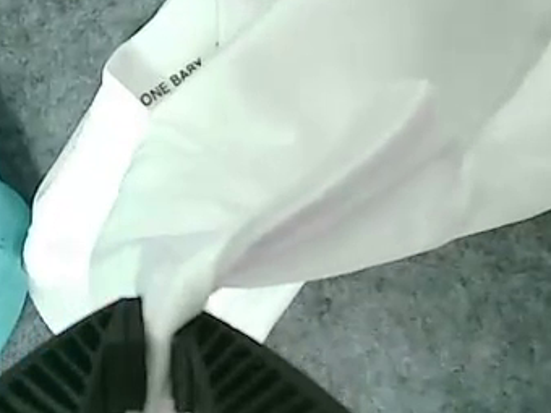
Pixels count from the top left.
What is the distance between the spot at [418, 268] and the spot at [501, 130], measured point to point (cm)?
5.7
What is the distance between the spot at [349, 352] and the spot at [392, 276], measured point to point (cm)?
2.9
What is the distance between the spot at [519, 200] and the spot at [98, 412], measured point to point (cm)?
13.8
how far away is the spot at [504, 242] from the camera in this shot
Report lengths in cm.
23.5
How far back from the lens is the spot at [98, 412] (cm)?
10.6
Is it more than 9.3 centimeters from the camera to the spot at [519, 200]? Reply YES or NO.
YES
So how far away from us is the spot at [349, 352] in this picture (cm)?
24.2
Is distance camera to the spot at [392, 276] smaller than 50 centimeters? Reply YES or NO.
YES
